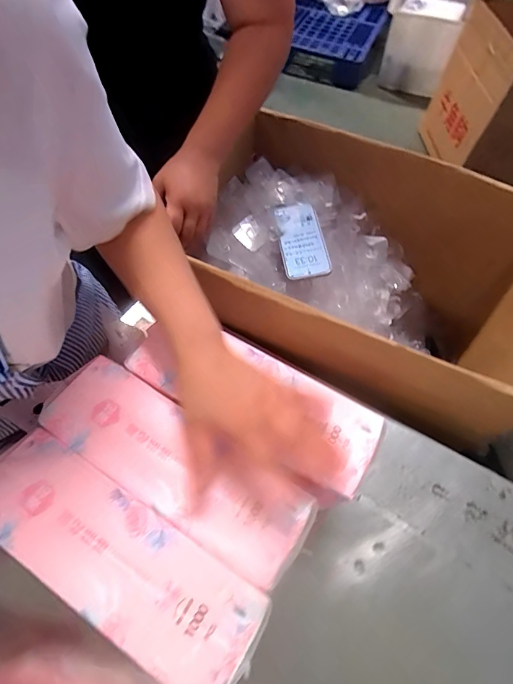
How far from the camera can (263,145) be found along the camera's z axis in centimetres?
72.8

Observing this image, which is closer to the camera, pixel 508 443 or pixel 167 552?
pixel 167 552

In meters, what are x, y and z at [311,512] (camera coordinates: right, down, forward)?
(0.048, 0.148, 0.342)

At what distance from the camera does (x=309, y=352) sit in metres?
0.55

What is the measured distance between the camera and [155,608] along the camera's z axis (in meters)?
0.30

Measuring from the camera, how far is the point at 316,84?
2.15 meters

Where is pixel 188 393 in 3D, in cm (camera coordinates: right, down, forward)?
(-5.8, 4.4, 34.0)

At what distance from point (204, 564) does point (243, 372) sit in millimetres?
159

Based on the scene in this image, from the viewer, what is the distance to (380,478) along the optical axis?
0.48 meters

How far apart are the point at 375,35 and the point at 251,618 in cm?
254.7

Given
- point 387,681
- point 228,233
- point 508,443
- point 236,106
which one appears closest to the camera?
point 387,681

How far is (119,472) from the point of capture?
0.35m

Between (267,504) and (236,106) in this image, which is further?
(236,106)

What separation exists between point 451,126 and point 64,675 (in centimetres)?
205.2

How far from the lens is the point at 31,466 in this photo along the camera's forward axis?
13.76 inches

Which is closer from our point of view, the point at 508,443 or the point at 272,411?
the point at 272,411

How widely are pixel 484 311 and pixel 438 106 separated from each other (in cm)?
149.7

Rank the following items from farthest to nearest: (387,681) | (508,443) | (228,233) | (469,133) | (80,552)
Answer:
(469,133) → (508,443) → (228,233) → (387,681) → (80,552)

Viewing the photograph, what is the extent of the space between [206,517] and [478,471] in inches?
13.76

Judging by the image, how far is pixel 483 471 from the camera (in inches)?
19.14

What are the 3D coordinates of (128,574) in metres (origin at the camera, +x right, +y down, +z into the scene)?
(-0.102, 0.186, 0.315)

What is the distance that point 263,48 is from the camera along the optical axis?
1.781 feet

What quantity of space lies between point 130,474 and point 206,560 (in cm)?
9.8
